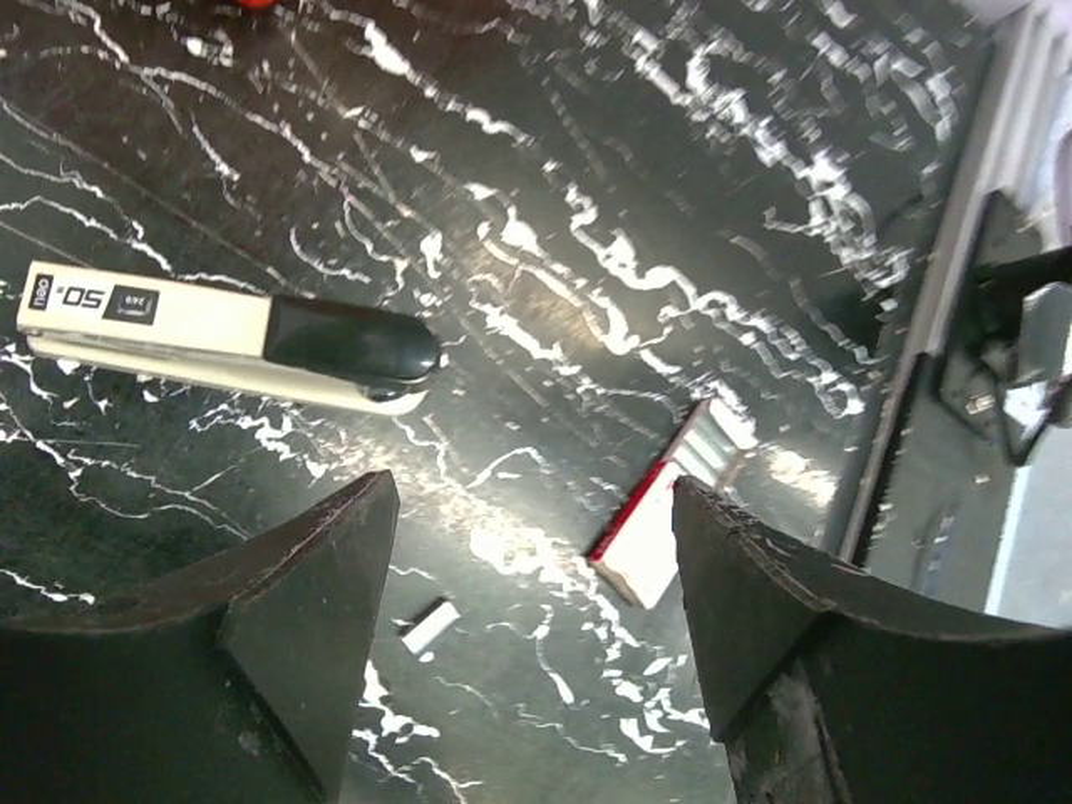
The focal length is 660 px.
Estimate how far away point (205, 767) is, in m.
0.069
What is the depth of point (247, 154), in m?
0.287
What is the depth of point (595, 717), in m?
0.327
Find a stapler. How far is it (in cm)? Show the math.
Location: (285, 347)
Endpoints: (20, 308), (436, 370)
Apparent size = √((436 - 20)² + (370 - 308)²) = 421 px
Physical size ≈ 14.2 cm
Distance from the camera = focal length × physical size / apparent size = 660 × 14.2 / 421 = 22.3 cm
